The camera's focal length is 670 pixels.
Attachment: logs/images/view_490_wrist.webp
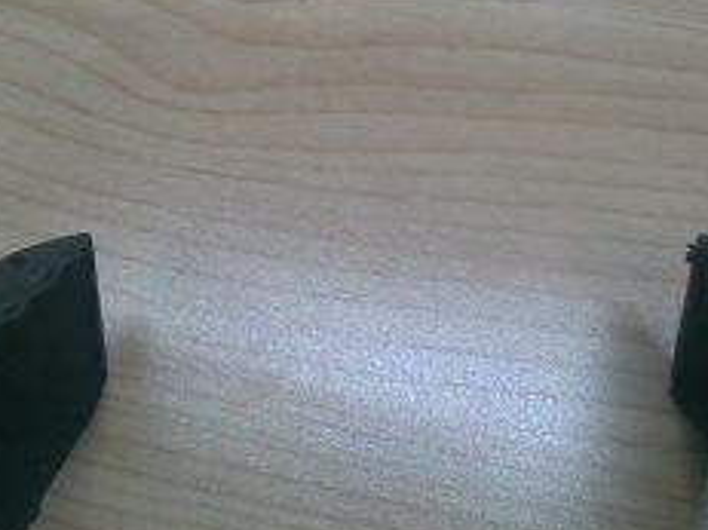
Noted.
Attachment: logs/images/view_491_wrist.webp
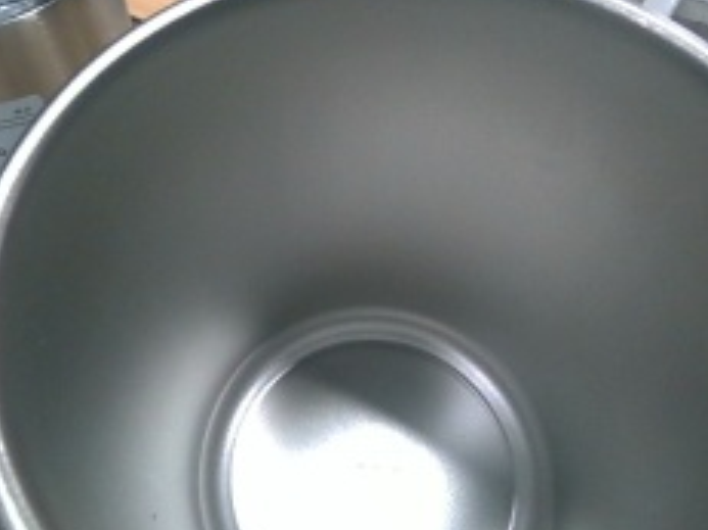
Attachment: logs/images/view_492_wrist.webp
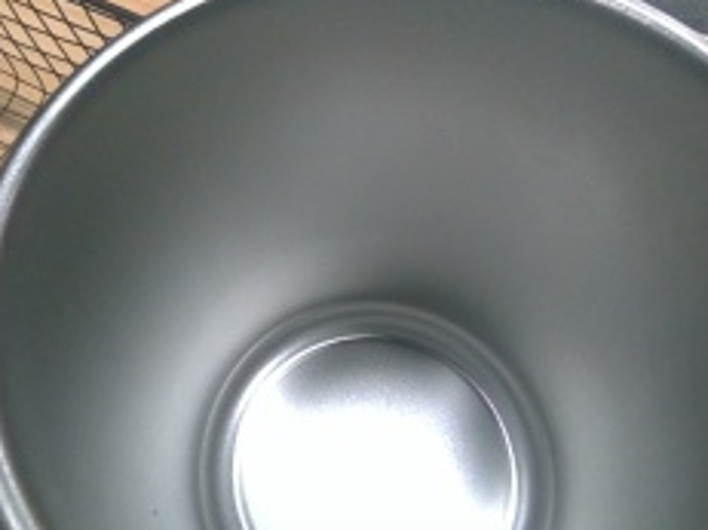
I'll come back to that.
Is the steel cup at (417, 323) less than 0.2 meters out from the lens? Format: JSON {"result": true}
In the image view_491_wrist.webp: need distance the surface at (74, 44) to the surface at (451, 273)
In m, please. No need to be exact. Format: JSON {"result_m": 0.15}
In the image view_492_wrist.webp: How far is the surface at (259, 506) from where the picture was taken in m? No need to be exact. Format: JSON {"result_m": 0.12}
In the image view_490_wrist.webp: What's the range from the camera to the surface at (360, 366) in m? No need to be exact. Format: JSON {"result_m": 0.10}
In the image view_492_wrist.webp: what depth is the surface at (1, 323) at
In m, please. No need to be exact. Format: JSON {"result_m": 0.06}
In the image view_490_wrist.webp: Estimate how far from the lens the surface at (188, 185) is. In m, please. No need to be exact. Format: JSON {"result_m": 0.12}
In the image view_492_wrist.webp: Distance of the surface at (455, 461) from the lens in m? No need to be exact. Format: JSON {"result_m": 0.12}
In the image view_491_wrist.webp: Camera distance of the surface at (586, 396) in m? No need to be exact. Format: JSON {"result_m": 0.10}
